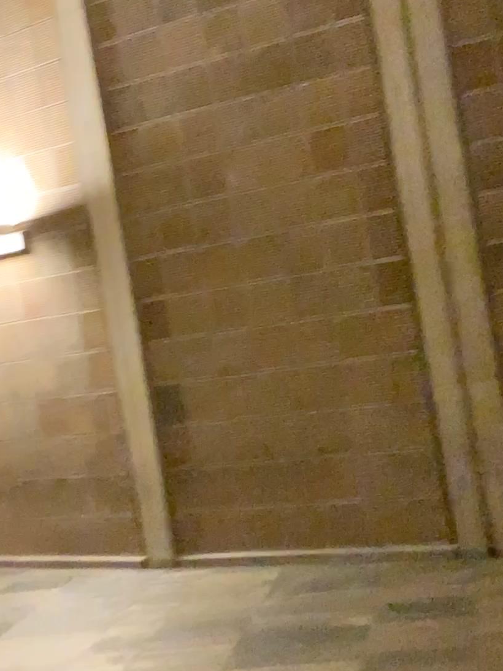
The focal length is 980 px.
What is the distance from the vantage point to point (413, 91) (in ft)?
16.1

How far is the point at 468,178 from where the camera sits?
4.87 m

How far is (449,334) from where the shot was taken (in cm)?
497

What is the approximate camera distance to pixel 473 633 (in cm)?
401

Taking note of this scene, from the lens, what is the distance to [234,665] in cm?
408

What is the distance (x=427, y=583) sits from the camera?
15.5 feet
